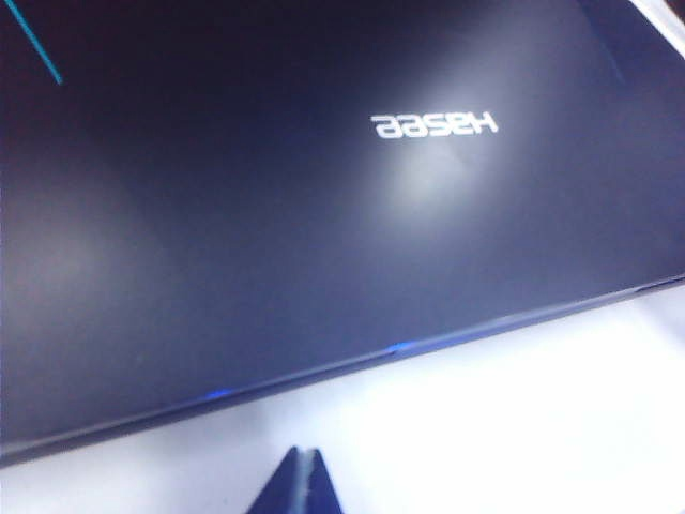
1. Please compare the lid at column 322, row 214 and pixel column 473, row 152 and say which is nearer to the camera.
The lid at column 322, row 214.
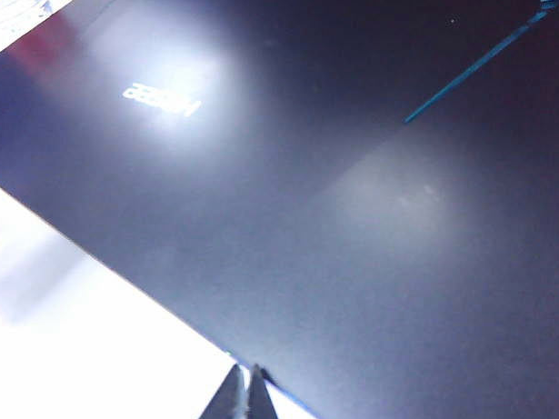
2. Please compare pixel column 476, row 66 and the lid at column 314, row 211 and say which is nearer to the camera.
The lid at column 314, row 211.
